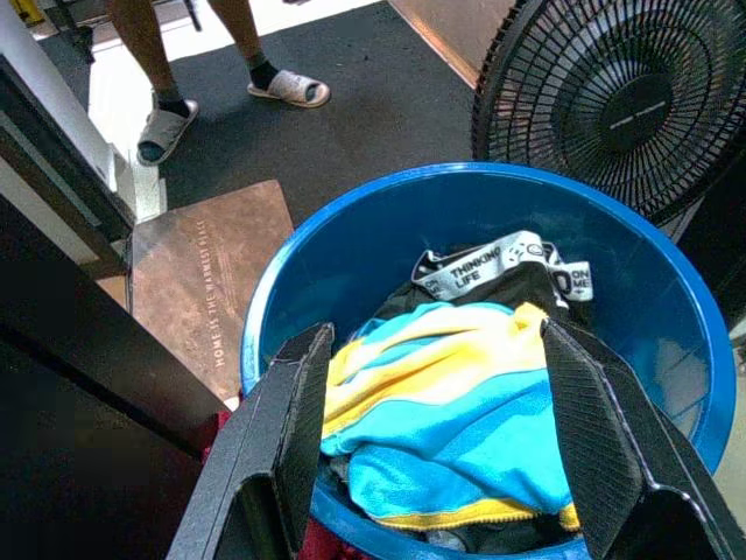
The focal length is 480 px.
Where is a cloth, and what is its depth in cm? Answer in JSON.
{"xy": [438, 413], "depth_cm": 32.3}
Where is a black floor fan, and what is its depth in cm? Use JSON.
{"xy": [618, 96], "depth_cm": 47.8}
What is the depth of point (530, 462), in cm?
30.4
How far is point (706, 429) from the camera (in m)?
0.265
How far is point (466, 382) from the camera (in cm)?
33.2
